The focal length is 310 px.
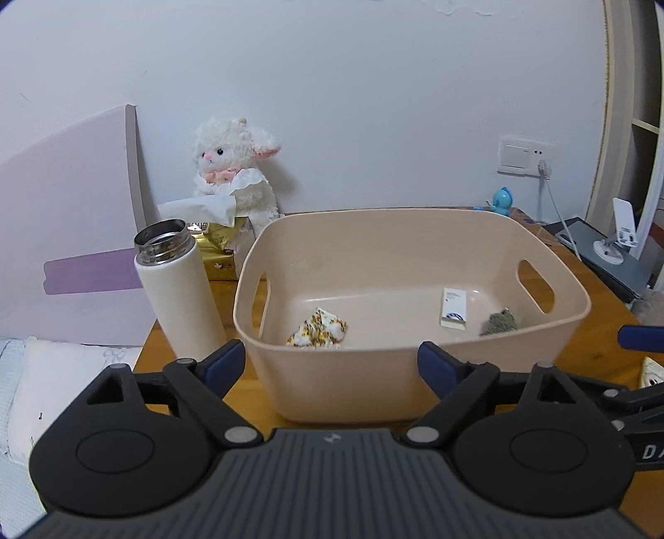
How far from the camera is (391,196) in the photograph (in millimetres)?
645

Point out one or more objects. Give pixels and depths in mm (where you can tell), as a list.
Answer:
- yellow-speckled white wad (317, 329): 330 mm
- small white box (454, 309): 357 mm
- white open flask (176, 290): 246 mm
- plush lamb (236, 170): 477 mm
- gold tissue box (218, 249): 427 mm
- beige plastic bin (412, 373)

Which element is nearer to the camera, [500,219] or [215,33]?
[500,219]

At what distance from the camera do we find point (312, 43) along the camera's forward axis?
1.499 ft

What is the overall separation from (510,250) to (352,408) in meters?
0.264

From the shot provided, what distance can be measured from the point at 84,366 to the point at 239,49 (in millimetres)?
801

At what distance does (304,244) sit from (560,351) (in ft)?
0.938

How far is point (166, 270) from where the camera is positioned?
233 millimetres

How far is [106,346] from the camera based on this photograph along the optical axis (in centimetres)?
62.4

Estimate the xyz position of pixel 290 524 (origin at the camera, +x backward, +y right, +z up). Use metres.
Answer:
(-0.036, -0.007, -0.040)

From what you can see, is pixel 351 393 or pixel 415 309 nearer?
pixel 351 393

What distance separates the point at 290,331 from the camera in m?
0.348

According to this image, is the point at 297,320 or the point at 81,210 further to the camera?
the point at 81,210

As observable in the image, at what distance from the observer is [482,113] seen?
0.549 metres

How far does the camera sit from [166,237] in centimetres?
23.8

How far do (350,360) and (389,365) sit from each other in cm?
2.5

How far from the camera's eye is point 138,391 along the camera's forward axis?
7.2 cm

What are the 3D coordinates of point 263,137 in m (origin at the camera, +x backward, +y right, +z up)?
(-0.475, -0.117, 0.221)
